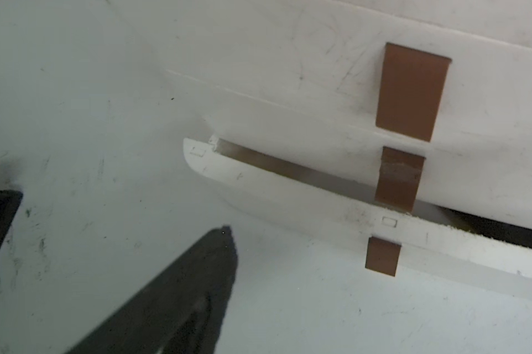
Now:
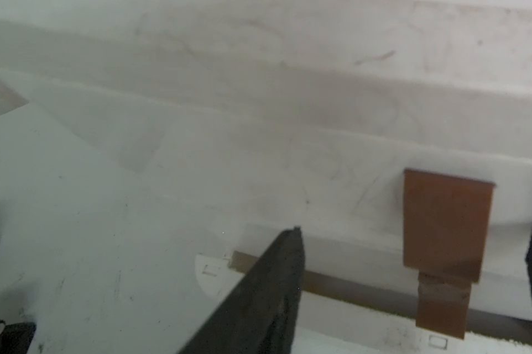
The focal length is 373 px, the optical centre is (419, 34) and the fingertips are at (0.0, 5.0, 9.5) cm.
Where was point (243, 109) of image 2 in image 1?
out of view
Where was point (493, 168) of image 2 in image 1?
[450, 44]
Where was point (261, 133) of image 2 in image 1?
[280, 4]
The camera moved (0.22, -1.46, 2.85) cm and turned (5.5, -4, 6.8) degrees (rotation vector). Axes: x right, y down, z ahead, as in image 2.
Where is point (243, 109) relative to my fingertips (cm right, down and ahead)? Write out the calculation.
In image 1: out of view, so can't triangulate
Depth ≈ 7.9 cm
Right of the camera = (x - centre x) · depth / focal length = (243 - 419) · 7.9 / 373 = -3.7 cm
Down from the camera = (y - centre y) · depth / focal length = (109 - 34) · 7.9 / 373 = 1.6 cm
From the fingertips = (right, down, depth) - fingertips = (-3.7, 1.6, 7.9) - (0.0, 5.0, 9.5) = (-3.7, -3.4, -1.6) cm
Between the fingers? no
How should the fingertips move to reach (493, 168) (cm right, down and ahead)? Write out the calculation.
In image 1: (450, 44)
Lens distortion: small
Without the rotation = (450, 44) rotated by (-5.5, 4, -6.8) degrees = (480, 75)
Shift in y = 75 - 168 = -93 px
Pixels from centre = 75 - 34 = 41 px
Depth = (focal length · move down - pixels from centre · move ahead) / shift = (373 · (-1.46) - 41 · 2.85) / (-93) = (-544.58 - 116.85) / (-93) = -661.43 / (-93) = 7.1 cm
Right of the camera ≈ 1.4 cm
Down from the camera ≈ 2.4 cm
From the fingertips = (right, down, depth) - fingertips = (1.4, 2.4, 7.1) - (0.0, 5.0, 9.5) = (1.4, -2.6, -2.4) cm
Between the fingers? no
